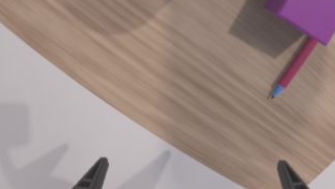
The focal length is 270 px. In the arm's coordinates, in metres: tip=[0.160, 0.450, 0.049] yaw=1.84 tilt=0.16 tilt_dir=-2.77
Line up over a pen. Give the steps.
Pen: at (311, 43)
Spot straight below the gripper: (196, 88)
Gap right in the picture ≈ 0.091 m
Gap up in the picture ≈ 0.044 m
Picture right, in the arm's axes = (cos(yaw), sin(yaw)) = (cos(1.84), sin(1.84)) = (-0.266, 0.964)
Picture up, in the arm's axes = (-sin(yaw), cos(yaw)) = (-0.964, -0.266)
Move = gap right × picture right + gap up × picture up = 0.091 × (-0.266, 0.964) + 0.044 × (-0.964, -0.266) = (-0.067, 0.076) m
Target = tip + move = (0.160, 0.450) + (-0.067, 0.076) = (0.093, 0.526) m
Distance to move = √((-0.067)² + 0.076²) = 0.101 m
Lined up before the move (within 0.02 m)? 0.101 ≥ 0.02, so no
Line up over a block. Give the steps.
Block: at (310, 0)
Spot straight below the gripper: (196, 88)
Gap right in the picture ≈ 0.072 m
Gap up in the picture ≈ 0.080 m
Picture right, in the arm's axes = (cos(yaw), sin(yaw)) = (cos(1.84), sin(1.84)) = (-0.266, 0.964)
Picture up, in the arm's axes = (-sin(yaw), cos(yaw)) = (-0.964, -0.266)
Move = gap right × picture right + gap up × picture up = 0.072 × (-0.266, 0.964) + 0.080 × (-0.964, -0.266) = (-0.096, 0.048) m
Target = tip + move = (0.160, 0.450) + (-0.096, 0.048) = (0.064, 0.498) m
Distance to move = √((-0.096)² + 0.048²) = 0.107 m
Lined up before the move (within 0.02 m)? 0.107 ≥ 0.02, so no
